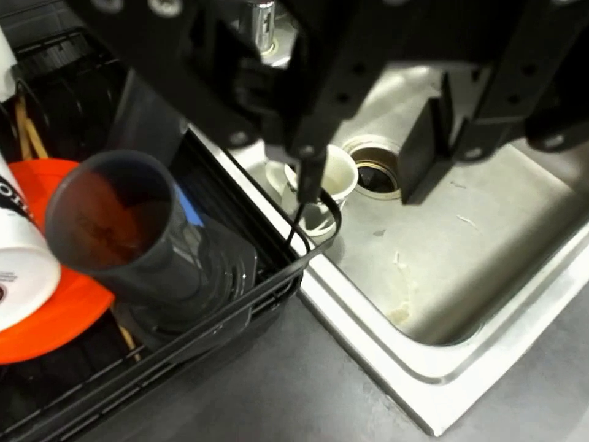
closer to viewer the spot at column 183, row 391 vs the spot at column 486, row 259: the spot at column 183, row 391
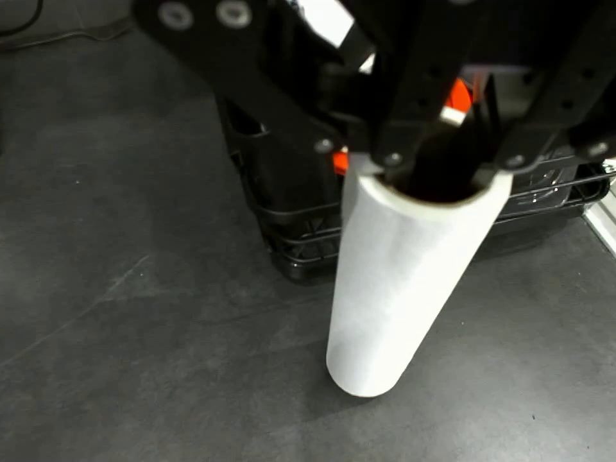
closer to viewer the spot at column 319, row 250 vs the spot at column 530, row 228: the spot at column 319, row 250
